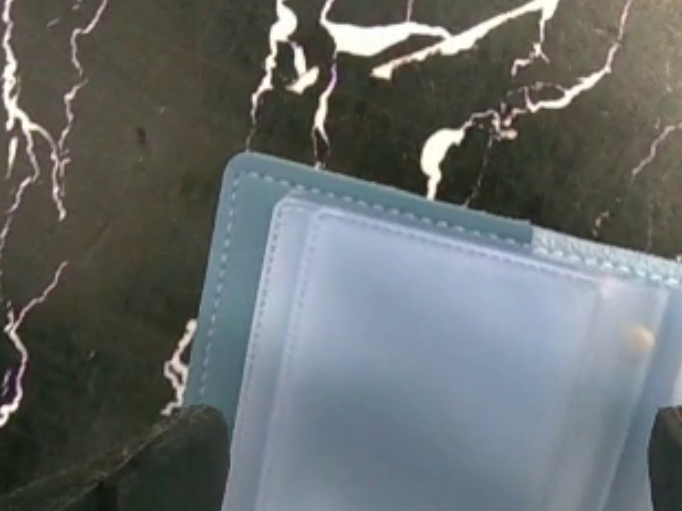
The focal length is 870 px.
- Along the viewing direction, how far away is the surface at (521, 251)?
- The distance between the camera and the surface at (521, 251) comes out to 6.0 inches.
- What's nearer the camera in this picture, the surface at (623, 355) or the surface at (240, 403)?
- Checking the surface at (623, 355) against the surface at (240, 403), the one with less depth is the surface at (623, 355).
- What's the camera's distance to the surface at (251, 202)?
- Relative to the camera, the surface at (251, 202) sits at a depth of 6.6 inches.
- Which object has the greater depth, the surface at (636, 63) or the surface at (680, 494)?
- Between the surface at (636, 63) and the surface at (680, 494), the more distant from the lens is the surface at (636, 63).
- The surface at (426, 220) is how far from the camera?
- In camera coordinates, the surface at (426, 220) has a depth of 6.2 inches.
